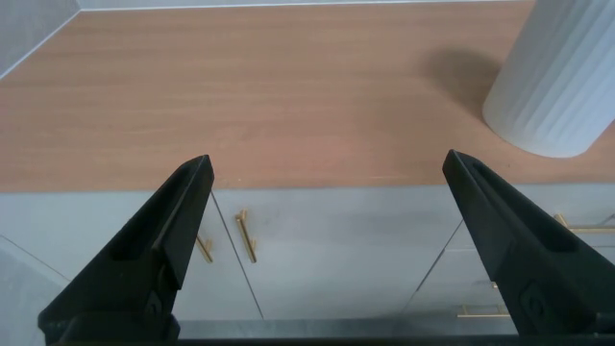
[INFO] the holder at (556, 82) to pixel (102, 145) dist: 61.3 centimetres
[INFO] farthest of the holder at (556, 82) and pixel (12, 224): pixel (12, 224)
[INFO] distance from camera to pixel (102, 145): 45.5 centimetres
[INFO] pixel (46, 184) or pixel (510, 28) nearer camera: pixel (46, 184)
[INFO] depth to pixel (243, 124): 48.2 centimetres
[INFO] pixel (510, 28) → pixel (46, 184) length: 95.3 centimetres
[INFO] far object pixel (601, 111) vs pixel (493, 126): pixel (493, 126)
